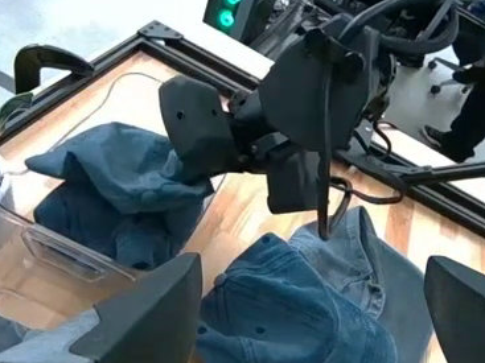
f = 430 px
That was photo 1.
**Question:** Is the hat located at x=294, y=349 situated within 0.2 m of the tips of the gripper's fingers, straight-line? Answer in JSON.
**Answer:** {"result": false}

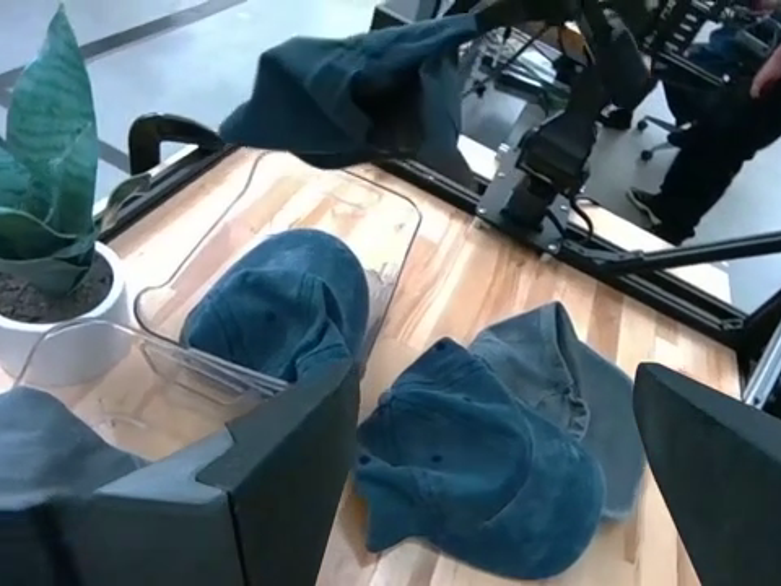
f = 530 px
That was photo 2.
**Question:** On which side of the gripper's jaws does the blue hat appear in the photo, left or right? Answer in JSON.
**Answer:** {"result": "left"}

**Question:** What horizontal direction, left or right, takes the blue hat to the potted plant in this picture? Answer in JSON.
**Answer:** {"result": "left"}

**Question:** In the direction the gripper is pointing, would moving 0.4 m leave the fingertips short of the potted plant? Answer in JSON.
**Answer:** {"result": false}

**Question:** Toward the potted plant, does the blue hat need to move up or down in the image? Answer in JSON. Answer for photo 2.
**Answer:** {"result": "up"}

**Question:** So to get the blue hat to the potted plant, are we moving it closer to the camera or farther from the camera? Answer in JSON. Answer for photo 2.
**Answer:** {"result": "closer"}

